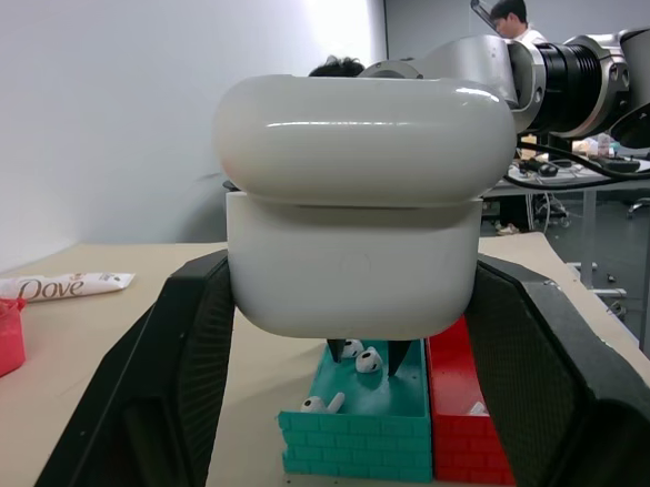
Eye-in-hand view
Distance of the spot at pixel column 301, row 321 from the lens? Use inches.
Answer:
Approx. 3.5 inches.
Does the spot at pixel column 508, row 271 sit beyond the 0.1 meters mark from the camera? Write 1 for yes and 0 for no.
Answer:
0
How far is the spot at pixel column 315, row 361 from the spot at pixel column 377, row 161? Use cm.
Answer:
Approx. 29.6 centimeters.
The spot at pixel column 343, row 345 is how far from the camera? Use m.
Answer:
Approx. 0.327 meters.
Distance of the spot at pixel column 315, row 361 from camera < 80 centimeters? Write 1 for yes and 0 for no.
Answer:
1
